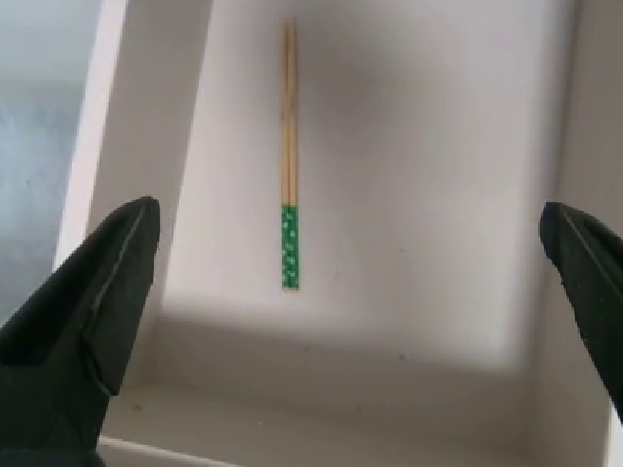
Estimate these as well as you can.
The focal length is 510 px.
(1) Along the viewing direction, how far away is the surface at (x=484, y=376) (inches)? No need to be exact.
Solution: It's 16 inches away.
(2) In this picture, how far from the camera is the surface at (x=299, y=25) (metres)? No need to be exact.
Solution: 0.45 metres from the camera.
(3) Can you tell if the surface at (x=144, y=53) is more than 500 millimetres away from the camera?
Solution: No.
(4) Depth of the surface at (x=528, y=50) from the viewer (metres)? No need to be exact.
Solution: 0.42 metres.
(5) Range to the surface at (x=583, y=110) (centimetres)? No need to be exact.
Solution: About 37 centimetres from the camera.
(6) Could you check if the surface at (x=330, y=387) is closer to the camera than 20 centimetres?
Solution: No.
